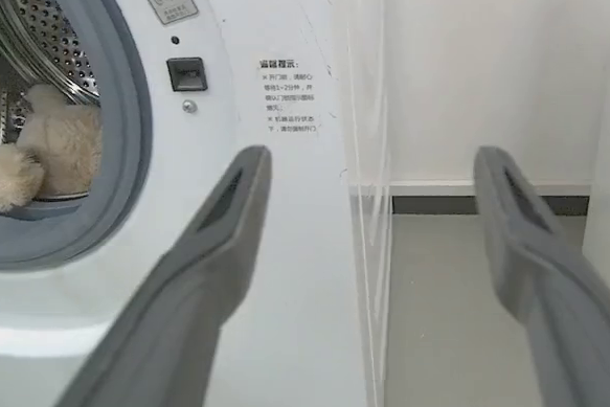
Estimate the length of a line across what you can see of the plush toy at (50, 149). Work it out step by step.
Real span ≈ 13.7 cm
Edges: (5, 212), (83, 105)
Apparent span = √((83 - 5)² + (212 - 105)²) = 132 px
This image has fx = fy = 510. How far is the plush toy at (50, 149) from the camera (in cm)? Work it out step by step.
Depth = focal length × real span / apparent span = 510 × 13.7 / 132 = 52.9 cm
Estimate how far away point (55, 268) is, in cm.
41.6
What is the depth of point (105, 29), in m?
0.310
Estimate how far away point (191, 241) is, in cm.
8.6
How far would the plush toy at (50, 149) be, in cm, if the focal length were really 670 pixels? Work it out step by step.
Depth = focal length × real span / apparent span = 670 × 13.7 / 132 = 69.5 cm
